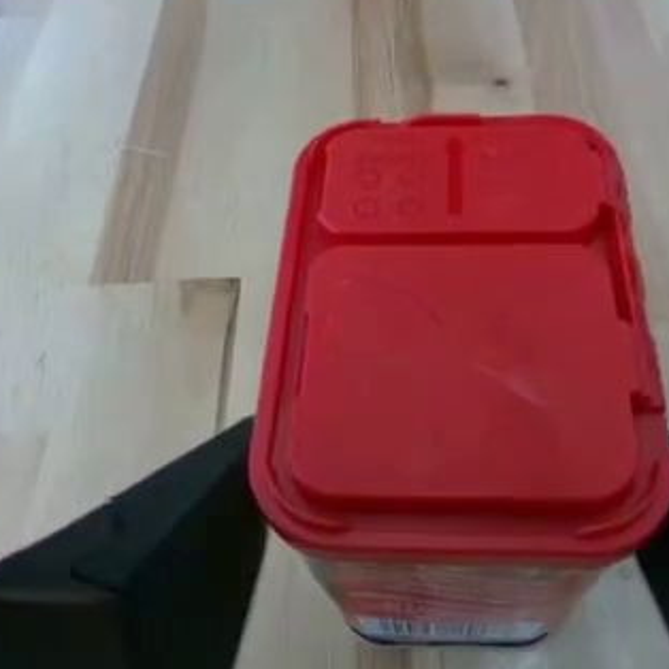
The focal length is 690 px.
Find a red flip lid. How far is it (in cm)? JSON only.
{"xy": [452, 341], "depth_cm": 8.0}
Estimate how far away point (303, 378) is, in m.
0.08
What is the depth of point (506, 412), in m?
0.07
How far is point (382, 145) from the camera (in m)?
0.10
